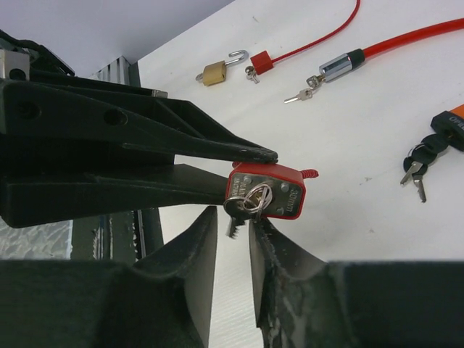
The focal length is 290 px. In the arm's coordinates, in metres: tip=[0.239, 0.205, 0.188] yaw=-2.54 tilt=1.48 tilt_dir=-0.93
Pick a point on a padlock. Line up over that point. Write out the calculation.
Padlock: pixel (286, 181)
Going straight down, the gripper lands at: (303, 288)
Gap right in the picture ≈ 0.034 m (measured parallel to the ground, though from here the point appears left of the landing spot)
Gap up in the picture ≈ -0.004 m
Picture right, in the arm's axes = (cos(yaw), sin(yaw)) = (cos(-2.54), sin(-2.54)) = (-0.824, -0.566)
Picture up, in the arm's axes = (-sin(yaw), cos(yaw)) = (0.566, -0.824)
Move = gap right * picture right + gap up * picture up = 0.034 * (-0.824, -0.566) + (-0.004) * (0.566, -0.824) = (-0.030, -0.016) m
Goal = tip + move = (0.239, 0.205) + (-0.030, -0.016) = (0.209, 0.189) m
Distance to move = sqrt((-0.030)^2 + (-0.016)^2) = 0.034 m
Lined up already (within 0.02 m)? 0.034 >= 0.02, so no
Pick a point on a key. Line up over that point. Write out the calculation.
Key: pixel (305, 94)
Going straight down, the gripper lands at: (303, 288)
Gap right in the picture ≈ 0.042 m
Gap up in the picture ≈ 0.266 m
Picture right, in the arm's axes = (cos(yaw), sin(yaw)) = (cos(-2.54), sin(-2.54)) = (-0.824, -0.566)
Picture up, in the arm's axes = (-sin(yaw), cos(yaw)) = (0.566, -0.824)
Move = gap right * picture right + gap up * picture up = 0.042 * (-0.824, -0.566) + 0.266 * (0.566, -0.824) = (0.116, -0.243) m
Goal = tip + move = (0.239, 0.205) + (0.116, -0.243) = (0.355, -0.038) m
Distance to move = sqrt(0.116^2 + (-0.243)^2) = 0.269 m
Lined up already (within 0.02 m)? 0.269 >= 0.02, so no
